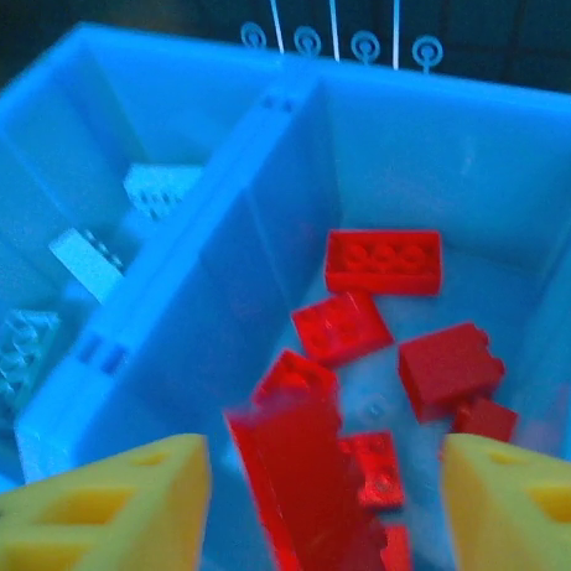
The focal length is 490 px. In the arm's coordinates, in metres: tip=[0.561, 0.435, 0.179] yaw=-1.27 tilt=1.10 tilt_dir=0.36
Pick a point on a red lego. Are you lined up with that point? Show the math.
Red lego: at (380, 261)
Going straight down, the gripper lands at: (362, 556)
Error right in the image ≈ 0.019 m
Error up in the image ≈ 0.144 m
Image right, in the arm's axes = (cos(yaw), sin(yaw)) = (cos(-1.27), sin(-1.27)) = (0.296, -0.955)
Image up, in the arm's axes = (-sin(yaw), cos(yaw)) = (0.955, 0.296)
Move = error right × image right + error up × image up = 0.019 × (0.296, -0.955) + 0.144 × (0.955, 0.296) = (0.143, 0.024) m
Goal = tip + move = (0.561, 0.435) + (0.143, 0.024) = (0.704, 0.459) m
Length of the move = √(0.143² + 0.024²) = 0.145 m
Lined up (within 0.02 m)? 0.145 ≥ 0.02, so no
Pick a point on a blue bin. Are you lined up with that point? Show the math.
Blue bin: at (311, 146)
Going straight down, the gripper lands at: (362, 556)
Error right in the image ≈ -0.011 m
Error up in the image ≈ 0.169 m
Image right, in the arm's axes = (cos(yaw), sin(yaw)) = (cos(-1.27), sin(-1.27)) = (0.296, -0.955)
Image up, in the arm's axes = (-sin(yaw), cos(yaw)) = (0.955, 0.296)
Move = error right × image right + error up × image up = -0.011 × (0.296, -0.955) + 0.169 × (0.955, 0.296) = (0.158, 0.061) m
Goal = tip + move = (0.561, 0.435) + (0.158, 0.061) = (0.719, 0.496) m
Length of the move = √(0.158² + 0.061²) = 0.169 m
Lined up (within 0.02 m)? 0.169 ≥ 0.02, so no
